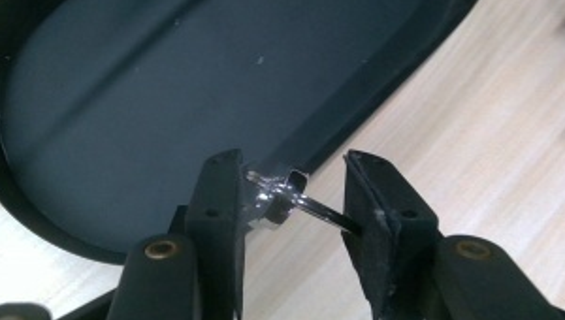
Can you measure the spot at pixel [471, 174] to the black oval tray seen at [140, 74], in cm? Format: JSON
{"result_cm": 19.3}
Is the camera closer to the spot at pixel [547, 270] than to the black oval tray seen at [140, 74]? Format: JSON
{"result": false}
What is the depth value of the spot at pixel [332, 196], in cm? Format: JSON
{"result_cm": 22.2}
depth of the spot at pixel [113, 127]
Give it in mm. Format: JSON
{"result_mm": 200}
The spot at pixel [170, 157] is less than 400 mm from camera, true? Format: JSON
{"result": true}
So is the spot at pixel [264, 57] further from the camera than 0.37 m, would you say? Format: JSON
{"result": false}
